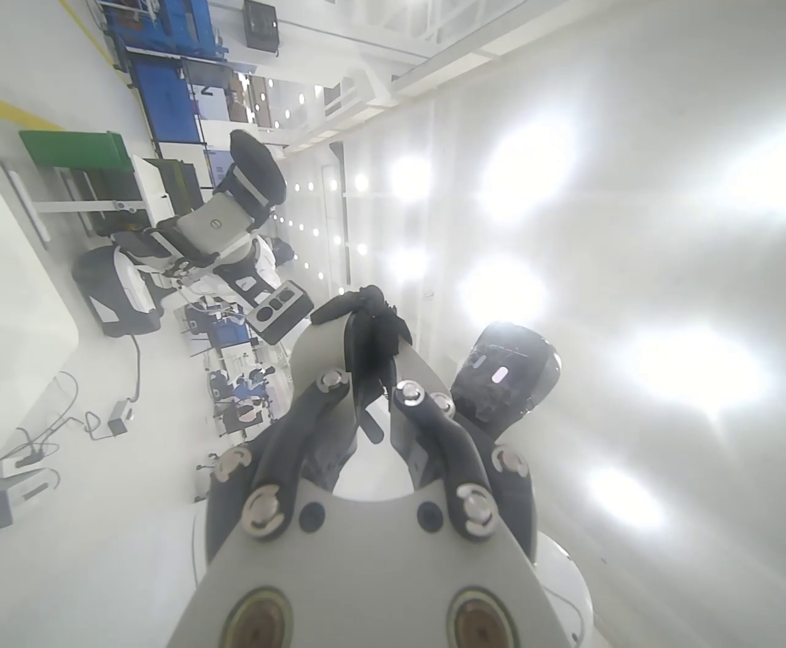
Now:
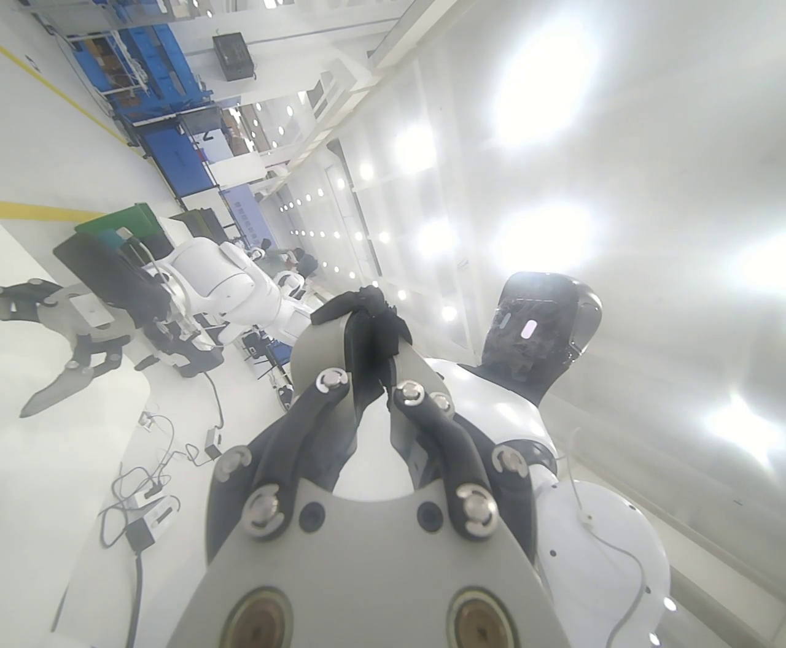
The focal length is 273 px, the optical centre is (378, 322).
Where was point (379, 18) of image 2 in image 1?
[410, 50]
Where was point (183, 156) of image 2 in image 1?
[175, 101]
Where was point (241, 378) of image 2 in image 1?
[171, 352]
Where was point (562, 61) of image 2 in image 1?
[551, 149]
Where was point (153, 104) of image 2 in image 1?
[157, 37]
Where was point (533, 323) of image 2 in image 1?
[504, 370]
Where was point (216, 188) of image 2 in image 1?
[202, 145]
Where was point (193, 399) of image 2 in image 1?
[109, 362]
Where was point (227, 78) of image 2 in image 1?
[247, 44]
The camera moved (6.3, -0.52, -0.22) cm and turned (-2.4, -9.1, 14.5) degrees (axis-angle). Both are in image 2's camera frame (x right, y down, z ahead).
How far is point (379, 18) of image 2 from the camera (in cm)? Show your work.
Same point in image 1: (410, 50)
Lens distortion: small
With the camera's turn undone = (410, 50) rotated by (2.4, 9.1, -14.5) degrees = (381, 18)
Parallax in x = 381 - 379 = 2 px, too small to triangulate
Depth by eye ≈ 664.7 cm
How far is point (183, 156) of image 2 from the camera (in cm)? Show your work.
Same point in image 1: (175, 101)
Lens distortion: small
With the camera's turn undone = (175, 101) rotated by (2.4, 9.1, -14.5) degrees = (187, 156)
Parallax in x = 187 - 183 = 4 px, too small to triangulate
Depth by eye ≈ 616.7 cm
